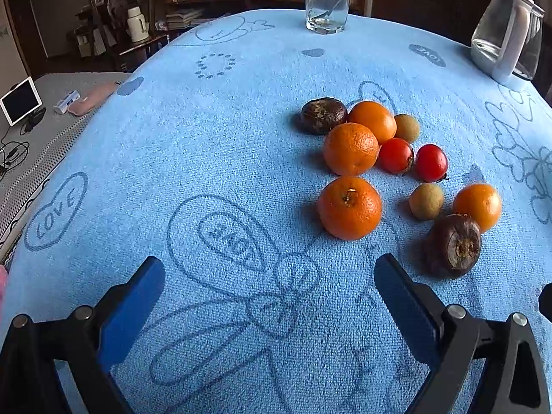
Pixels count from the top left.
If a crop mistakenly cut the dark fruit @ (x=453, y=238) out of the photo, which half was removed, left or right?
Right.

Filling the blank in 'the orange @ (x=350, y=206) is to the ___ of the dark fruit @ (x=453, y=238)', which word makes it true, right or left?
Left.

